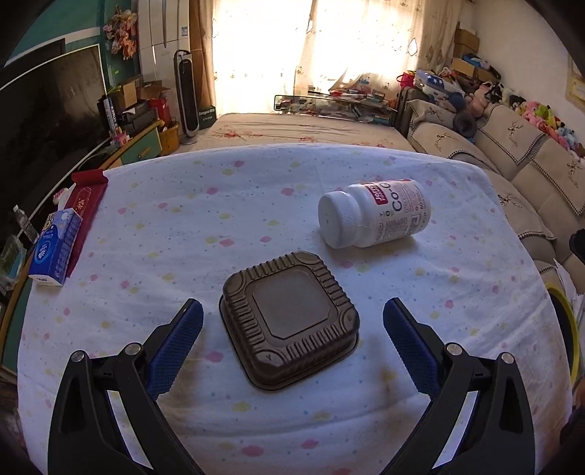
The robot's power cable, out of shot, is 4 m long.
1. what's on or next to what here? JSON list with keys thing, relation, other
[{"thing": "brown ridged square object", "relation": "on", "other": "table"}, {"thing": "white cylinder", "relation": "on", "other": "table"}, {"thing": "blue and white box", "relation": "next to", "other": "dark red object"}]
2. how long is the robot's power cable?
The power cable is 4 m long.
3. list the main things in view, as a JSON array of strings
["brown ridged square object", "white cylinder with a red label", "blue and white box", "dark red object", "table with a spotted cloth", "sofa", "soft toys", "curtains", "black gripper fingers"]
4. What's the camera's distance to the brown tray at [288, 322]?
3.7 inches.
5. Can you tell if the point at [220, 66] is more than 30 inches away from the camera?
Yes.
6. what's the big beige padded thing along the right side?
a sofa
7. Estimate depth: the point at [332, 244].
6.0 inches.
